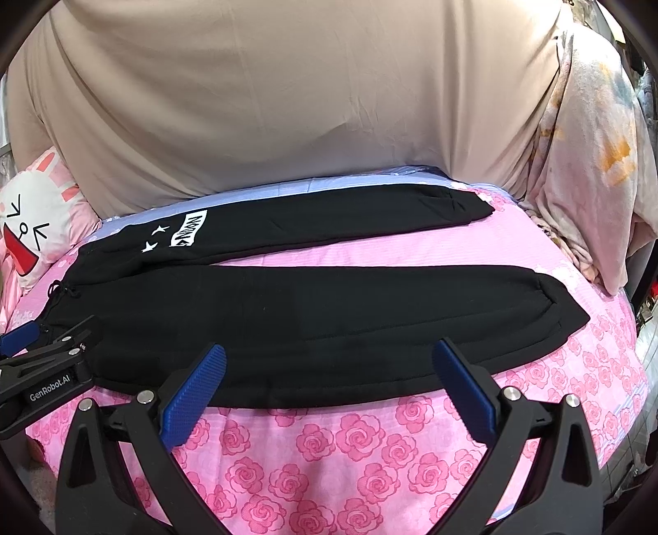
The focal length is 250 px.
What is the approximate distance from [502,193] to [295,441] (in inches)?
27.11

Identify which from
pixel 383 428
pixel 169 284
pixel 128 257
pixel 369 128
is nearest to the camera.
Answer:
pixel 383 428

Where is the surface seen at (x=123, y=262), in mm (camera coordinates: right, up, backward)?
(-374, 11, -354)

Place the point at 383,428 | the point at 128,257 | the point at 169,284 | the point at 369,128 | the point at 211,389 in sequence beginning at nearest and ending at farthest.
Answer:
the point at 211,389
the point at 383,428
the point at 169,284
the point at 128,257
the point at 369,128

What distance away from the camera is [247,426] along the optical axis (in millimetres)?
176

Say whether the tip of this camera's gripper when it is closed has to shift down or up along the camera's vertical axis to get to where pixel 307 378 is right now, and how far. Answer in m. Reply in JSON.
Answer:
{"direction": "down", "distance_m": 0.058}

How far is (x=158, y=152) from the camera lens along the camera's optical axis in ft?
1.434

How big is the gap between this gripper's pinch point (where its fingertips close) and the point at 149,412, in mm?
94

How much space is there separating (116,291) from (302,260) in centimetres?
31.3

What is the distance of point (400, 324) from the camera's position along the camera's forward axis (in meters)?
0.243

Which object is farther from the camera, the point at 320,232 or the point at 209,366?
the point at 320,232

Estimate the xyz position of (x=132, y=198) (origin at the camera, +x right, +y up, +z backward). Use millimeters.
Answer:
(-548, 197, -536)

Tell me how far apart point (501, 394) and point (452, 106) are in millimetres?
565

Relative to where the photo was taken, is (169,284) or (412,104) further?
(412,104)

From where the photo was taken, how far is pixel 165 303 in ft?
0.905

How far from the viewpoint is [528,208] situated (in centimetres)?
50.0

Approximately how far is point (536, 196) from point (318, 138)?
57.5 centimetres

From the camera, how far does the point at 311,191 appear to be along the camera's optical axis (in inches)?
20.89

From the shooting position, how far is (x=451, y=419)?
0.551 ft

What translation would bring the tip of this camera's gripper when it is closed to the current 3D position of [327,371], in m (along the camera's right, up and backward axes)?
(-0.001, -0.052, -0.076)

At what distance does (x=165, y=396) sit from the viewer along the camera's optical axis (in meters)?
0.066

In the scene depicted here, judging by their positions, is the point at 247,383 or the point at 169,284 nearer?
the point at 247,383

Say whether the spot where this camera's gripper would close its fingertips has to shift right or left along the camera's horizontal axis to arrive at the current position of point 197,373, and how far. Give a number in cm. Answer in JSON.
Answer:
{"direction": "left", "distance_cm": 5.1}

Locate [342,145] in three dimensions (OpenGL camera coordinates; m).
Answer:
(0.034, 0.261, -0.494)

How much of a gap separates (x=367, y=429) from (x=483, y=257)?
313 millimetres

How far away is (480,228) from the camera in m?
0.404

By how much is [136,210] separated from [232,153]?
382mm
